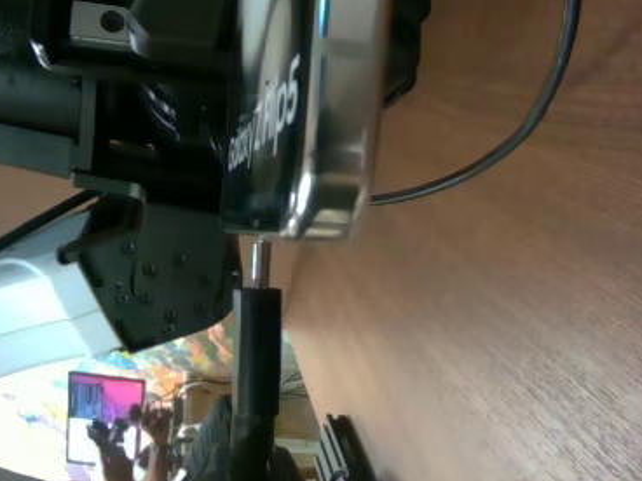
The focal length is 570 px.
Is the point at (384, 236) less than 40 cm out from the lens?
no
